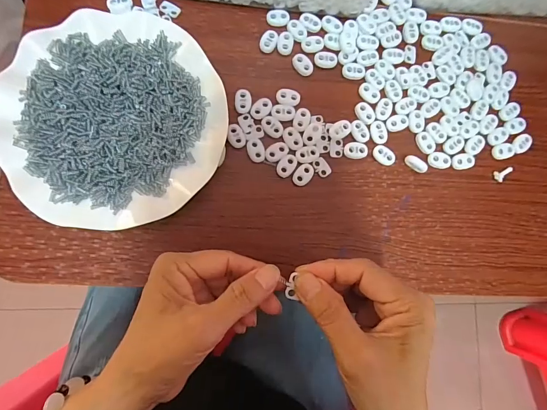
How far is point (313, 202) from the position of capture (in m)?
0.315

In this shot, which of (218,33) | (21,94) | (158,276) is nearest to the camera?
(158,276)

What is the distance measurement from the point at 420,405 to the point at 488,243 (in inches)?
7.54

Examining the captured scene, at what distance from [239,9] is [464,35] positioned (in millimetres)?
233

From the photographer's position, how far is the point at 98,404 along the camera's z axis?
0.198 m

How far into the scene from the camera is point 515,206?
340 millimetres

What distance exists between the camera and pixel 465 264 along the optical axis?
0.327m

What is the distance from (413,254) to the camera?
322 millimetres

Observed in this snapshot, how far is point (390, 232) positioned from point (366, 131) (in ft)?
0.323

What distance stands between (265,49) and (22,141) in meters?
0.225

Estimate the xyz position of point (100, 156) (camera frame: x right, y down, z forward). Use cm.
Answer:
(-14.5, -4.1, 28.3)

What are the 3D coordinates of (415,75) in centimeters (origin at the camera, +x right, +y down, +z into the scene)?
(14.2, -12.9, 33.7)

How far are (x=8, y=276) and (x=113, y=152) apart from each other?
133mm

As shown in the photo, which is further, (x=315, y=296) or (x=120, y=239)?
(x=120, y=239)

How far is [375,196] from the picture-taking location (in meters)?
0.324

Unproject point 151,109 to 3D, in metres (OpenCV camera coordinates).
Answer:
(-0.106, -0.083, 0.294)

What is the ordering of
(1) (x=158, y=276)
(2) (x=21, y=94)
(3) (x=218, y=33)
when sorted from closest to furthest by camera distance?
(1) (x=158, y=276), (2) (x=21, y=94), (3) (x=218, y=33)

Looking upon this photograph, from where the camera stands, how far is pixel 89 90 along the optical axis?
11.28 inches

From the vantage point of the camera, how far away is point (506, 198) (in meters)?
0.340

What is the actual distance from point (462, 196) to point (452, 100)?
96 mm

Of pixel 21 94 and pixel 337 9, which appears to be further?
pixel 337 9

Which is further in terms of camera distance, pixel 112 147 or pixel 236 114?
pixel 236 114

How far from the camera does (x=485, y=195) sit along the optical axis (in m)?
0.337
